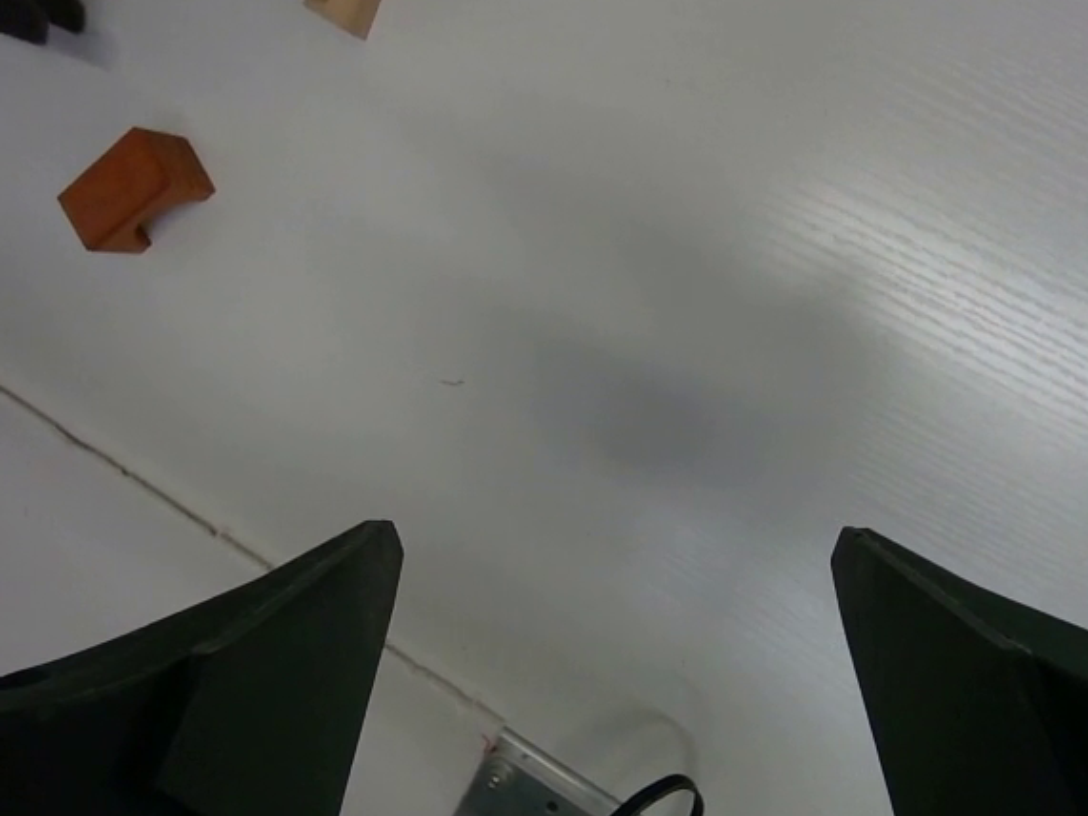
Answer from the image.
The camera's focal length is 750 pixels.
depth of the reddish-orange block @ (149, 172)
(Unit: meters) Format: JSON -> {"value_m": 0.335}
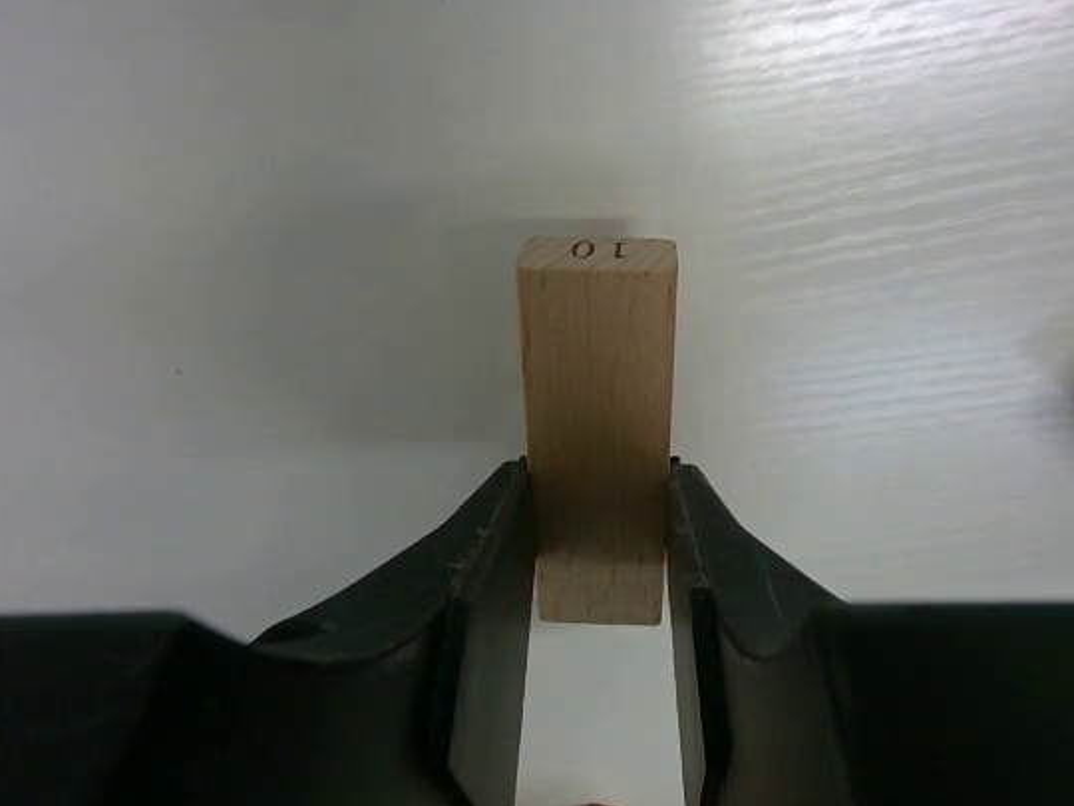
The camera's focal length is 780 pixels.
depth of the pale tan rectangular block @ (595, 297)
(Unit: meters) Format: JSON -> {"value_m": 0.120}
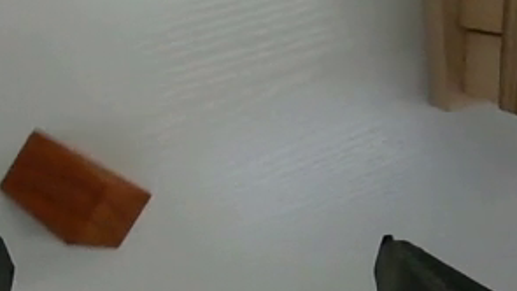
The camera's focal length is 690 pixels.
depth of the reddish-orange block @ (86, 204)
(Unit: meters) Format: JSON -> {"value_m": 0.268}
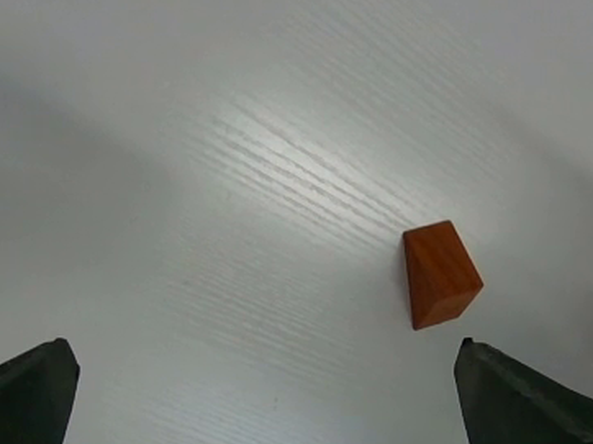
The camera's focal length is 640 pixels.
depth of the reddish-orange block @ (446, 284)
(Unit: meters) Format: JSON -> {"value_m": 0.333}
